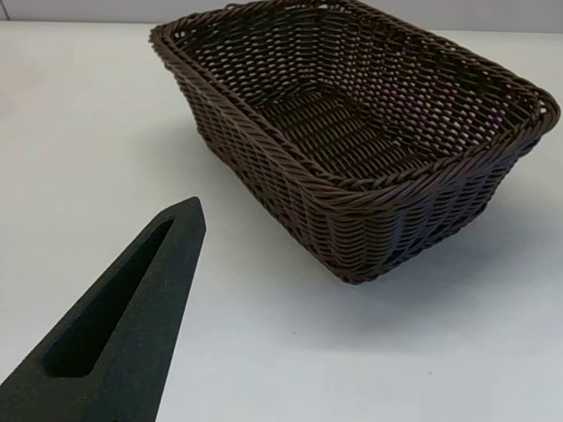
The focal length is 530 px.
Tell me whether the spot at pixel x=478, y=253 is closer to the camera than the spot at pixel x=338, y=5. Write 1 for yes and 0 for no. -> 1
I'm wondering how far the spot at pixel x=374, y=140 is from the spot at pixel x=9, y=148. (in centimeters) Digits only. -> 32.0
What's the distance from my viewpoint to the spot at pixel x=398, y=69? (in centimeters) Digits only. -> 45.8
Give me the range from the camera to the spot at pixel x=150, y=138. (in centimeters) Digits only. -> 49.8
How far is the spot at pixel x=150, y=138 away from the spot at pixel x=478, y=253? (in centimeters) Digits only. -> 30.8
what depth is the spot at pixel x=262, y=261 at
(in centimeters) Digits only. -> 35.0
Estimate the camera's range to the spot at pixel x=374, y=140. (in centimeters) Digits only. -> 46.0
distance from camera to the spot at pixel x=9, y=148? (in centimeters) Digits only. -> 50.1
